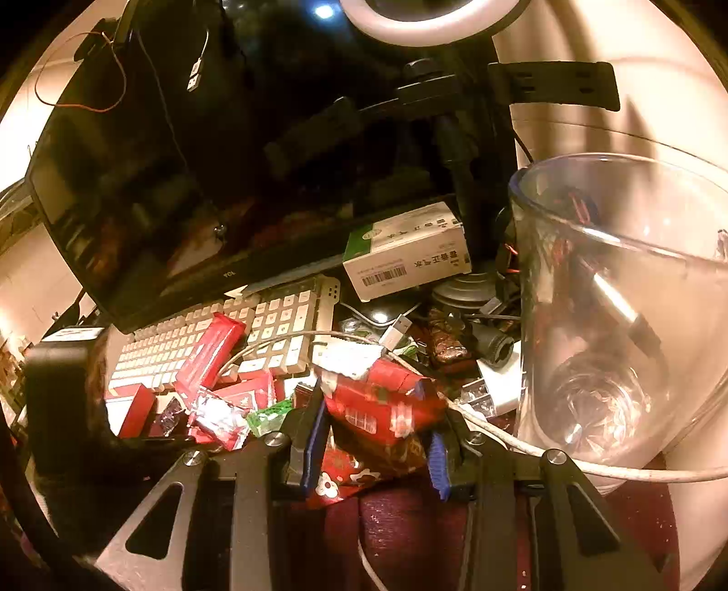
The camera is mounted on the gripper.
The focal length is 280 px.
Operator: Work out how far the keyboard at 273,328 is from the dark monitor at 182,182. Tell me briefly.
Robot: 20.1 centimeters or so.
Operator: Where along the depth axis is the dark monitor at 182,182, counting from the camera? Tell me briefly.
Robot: Estimated at 25.1 centimeters.
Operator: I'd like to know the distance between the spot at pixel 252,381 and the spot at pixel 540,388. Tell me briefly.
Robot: About 22.9 centimeters, straight-line.
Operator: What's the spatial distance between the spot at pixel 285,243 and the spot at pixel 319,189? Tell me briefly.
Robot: Just about 7.7 centimeters.
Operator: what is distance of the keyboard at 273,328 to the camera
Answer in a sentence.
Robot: I'd estimate 27.7 centimeters.
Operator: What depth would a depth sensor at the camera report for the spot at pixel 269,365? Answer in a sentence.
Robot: It's roughly 24.1 centimeters from the lens.
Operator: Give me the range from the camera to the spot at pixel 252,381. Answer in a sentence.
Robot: It's roughly 23.3 centimeters from the lens.
